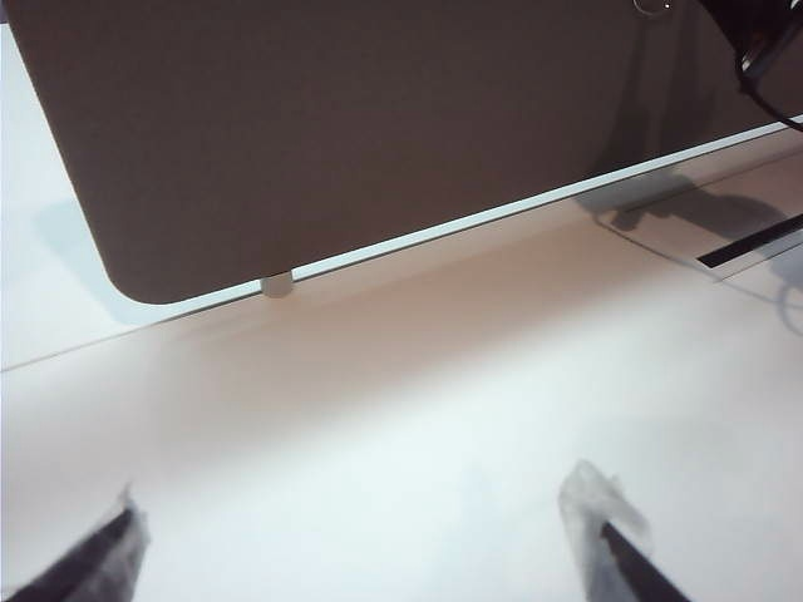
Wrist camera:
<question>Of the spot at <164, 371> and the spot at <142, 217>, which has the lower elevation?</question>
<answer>The spot at <164, 371></answer>
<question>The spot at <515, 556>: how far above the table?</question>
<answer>0 mm</answer>
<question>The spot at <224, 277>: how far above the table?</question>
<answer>33 mm</answer>
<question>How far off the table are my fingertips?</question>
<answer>188 mm</answer>
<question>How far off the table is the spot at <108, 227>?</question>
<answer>91 mm</answer>
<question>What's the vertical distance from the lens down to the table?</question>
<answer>280 mm</answer>
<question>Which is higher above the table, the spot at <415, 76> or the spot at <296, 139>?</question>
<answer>The spot at <415, 76></answer>
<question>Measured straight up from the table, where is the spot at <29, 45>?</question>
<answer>190 mm</answer>
